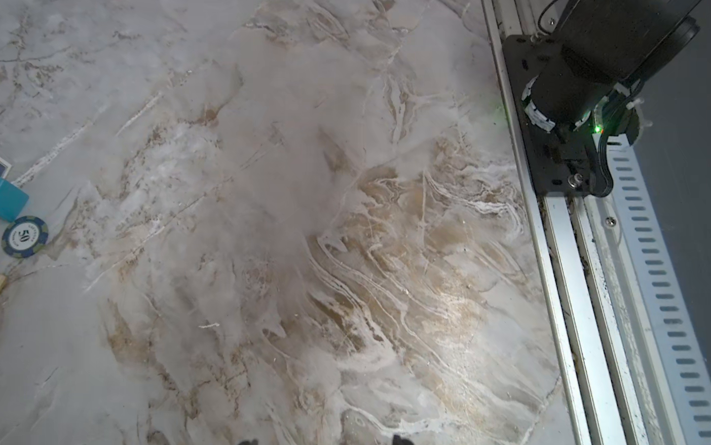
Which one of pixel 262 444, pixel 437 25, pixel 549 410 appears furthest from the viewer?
pixel 437 25

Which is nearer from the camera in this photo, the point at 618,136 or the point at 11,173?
the point at 11,173

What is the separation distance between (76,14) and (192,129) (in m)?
0.225

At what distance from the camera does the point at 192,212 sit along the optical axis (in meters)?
0.327

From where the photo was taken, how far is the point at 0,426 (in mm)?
233

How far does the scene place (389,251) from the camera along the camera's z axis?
0.332 metres

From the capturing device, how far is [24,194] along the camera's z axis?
31.0cm

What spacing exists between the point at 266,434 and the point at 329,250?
6.23 inches

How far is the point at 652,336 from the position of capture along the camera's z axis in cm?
32.5

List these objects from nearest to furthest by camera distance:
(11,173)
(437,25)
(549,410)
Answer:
(549,410) → (11,173) → (437,25)

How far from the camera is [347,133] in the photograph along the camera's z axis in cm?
38.5

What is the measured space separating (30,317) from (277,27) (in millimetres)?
392

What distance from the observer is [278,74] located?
41.1 centimetres

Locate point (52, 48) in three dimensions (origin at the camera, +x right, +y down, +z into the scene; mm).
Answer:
(-354, -188, 394)

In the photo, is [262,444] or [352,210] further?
[352,210]

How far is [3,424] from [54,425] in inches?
1.60

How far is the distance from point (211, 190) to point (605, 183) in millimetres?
395

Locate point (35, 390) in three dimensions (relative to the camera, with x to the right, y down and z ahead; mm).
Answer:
(-263, 128, 246)

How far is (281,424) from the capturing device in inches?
10.14

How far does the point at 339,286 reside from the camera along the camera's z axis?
312 millimetres

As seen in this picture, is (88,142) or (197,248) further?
(88,142)

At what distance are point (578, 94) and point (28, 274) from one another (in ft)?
1.774

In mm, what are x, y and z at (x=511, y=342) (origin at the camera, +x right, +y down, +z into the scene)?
(139, 102, 308)
